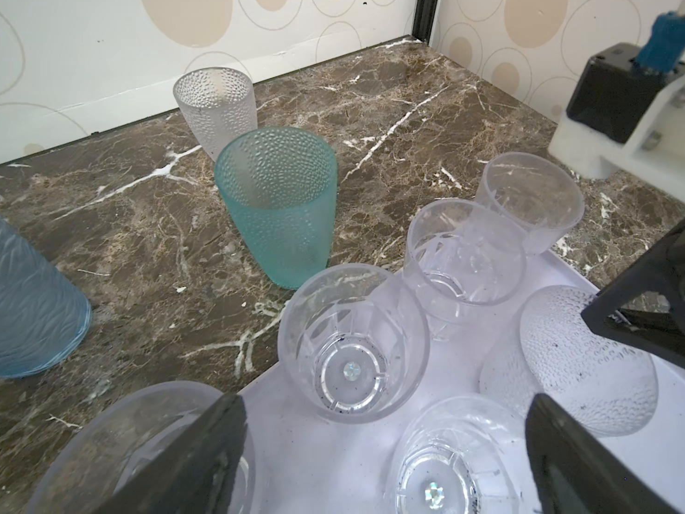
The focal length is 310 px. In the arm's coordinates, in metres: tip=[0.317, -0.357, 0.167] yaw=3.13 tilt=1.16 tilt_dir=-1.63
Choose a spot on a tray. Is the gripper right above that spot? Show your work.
Tray: at (324, 460)
Spot straight below the gripper: (357, 468)
Gap right in the image ~ -0.023 m
Gap up in the image ~ 0.005 m
Image right, in the arm's axes = (cos(yaw), sin(yaw)) = (cos(3.13), sin(3.13)) = (-1.000, 0.012)
Image up, in the arm's axes = (-sin(yaw), cos(yaw)) = (-0.012, -1.000)
Move = gap right * image right + gap up * image up = -0.023 * (-1.000, 0.012) + 0.005 * (-0.012, -1.000) = (0.023, -0.005) m
Target = tip + move = (0.317, -0.357) + (0.023, -0.005) = (0.340, -0.362) m
Length of the move = sqrt(0.023**2 + (-0.005)**2) = 0.024 m
Lined up (within 0.02 m)? 0.024 >= 0.02, so no
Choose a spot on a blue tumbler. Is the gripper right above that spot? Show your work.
Blue tumbler: at (15, 311)
Spot straight below the gripper: (357, 468)
Gap right in the image ~ -0.216 m
Gap up in the image ~ 0.071 m
Image right, in the arm's axes = (cos(yaw), sin(yaw)) = (cos(3.13), sin(3.13)) = (-1.000, 0.012)
Image up, in the arm's axes = (-sin(yaw), cos(yaw)) = (-0.012, -1.000)
Move = gap right * image right + gap up * image up = -0.216 * (-1.000, 0.012) + 0.071 * (-0.012, -1.000) = (0.215, -0.074) m
Target = tip + move = (0.317, -0.357) + (0.215, -0.074) = (0.532, -0.431) m
Length of the move = sqrt(0.215**2 + (-0.074)**2) = 0.227 m
Lined up (within 0.02 m)? 0.227 >= 0.02, so no
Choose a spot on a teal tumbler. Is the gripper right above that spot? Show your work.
Teal tumbler: at (278, 167)
Spot straight below the gripper: (357, 468)
Gap right in the image ~ -0.073 m
Gap up in the image ~ 0.174 m
Image right, in the arm's axes = (cos(yaw), sin(yaw)) = (cos(3.13), sin(3.13)) = (-1.000, 0.012)
Image up, in the arm's axes = (-sin(yaw), cos(yaw)) = (-0.012, -1.000)
Move = gap right * image right + gap up * image up = -0.073 * (-1.000, 0.012) + 0.174 * (-0.012, -1.000) = (0.071, -0.175) m
Target = tip + move = (0.317, -0.357) + (0.071, -0.175) = (0.388, -0.532) m
Length of the move = sqrt(0.071**2 + (-0.175)**2) = 0.189 m
Lined up (within 0.02 m)? 0.189 >= 0.02, so no
